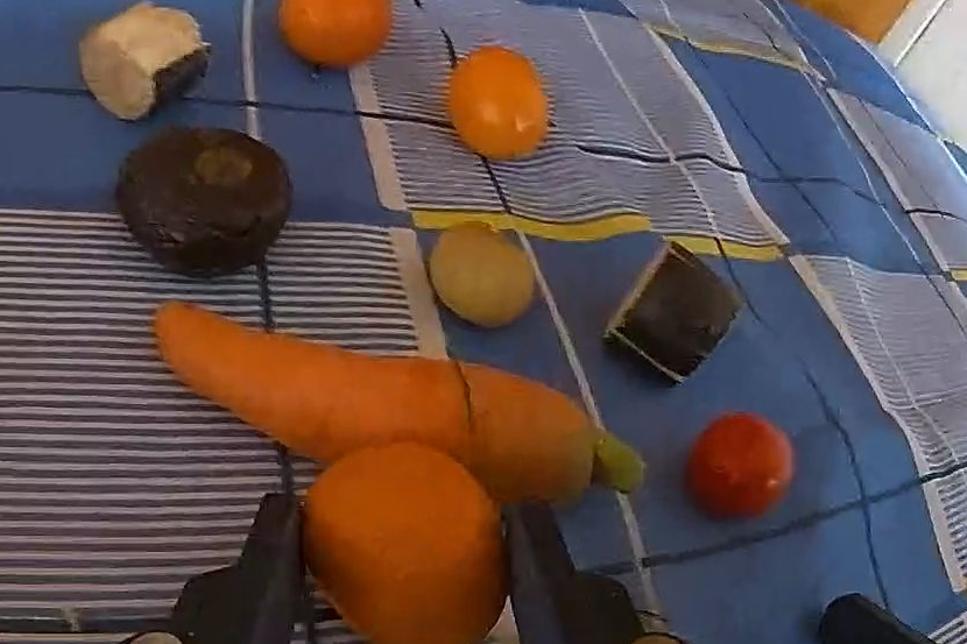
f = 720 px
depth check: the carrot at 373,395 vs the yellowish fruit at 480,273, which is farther The yellowish fruit
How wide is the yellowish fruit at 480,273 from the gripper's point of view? 2.8 cm
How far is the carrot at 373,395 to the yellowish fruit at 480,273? 5.4 cm
